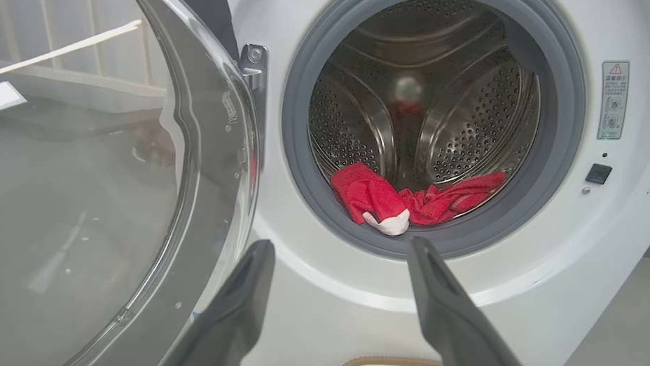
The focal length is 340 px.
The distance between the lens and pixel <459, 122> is 0.675 m.
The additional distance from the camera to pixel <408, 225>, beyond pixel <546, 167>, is 0.114 m.
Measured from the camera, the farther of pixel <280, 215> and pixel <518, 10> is pixel <280, 215>.
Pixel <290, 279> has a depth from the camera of 0.487 m.
